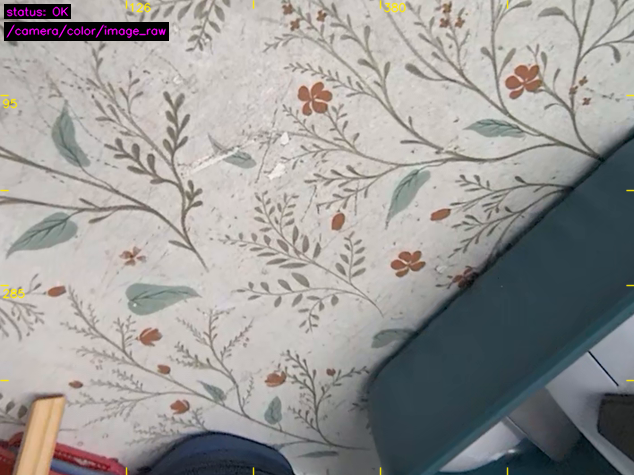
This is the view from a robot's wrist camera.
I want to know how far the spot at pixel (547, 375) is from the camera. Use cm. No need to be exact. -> 28cm
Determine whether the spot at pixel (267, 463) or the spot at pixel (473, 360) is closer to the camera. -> the spot at pixel (473, 360)
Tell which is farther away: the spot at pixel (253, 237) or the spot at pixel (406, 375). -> the spot at pixel (406, 375)
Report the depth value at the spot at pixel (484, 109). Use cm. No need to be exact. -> 26cm
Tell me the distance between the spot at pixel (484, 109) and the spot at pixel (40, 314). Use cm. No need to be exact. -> 21cm
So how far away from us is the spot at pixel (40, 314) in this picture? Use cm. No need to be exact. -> 27cm
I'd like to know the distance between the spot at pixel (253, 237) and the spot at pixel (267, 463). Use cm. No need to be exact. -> 14cm
